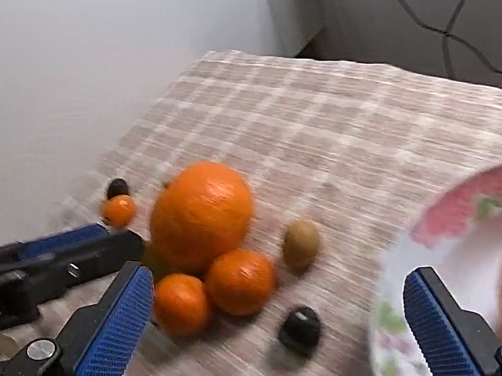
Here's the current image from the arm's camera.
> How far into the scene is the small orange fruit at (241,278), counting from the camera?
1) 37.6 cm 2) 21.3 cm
2)
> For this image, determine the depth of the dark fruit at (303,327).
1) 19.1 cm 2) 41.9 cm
1)
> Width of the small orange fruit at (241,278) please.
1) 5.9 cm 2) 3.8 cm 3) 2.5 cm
2)
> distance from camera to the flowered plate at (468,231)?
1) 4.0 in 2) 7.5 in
2)
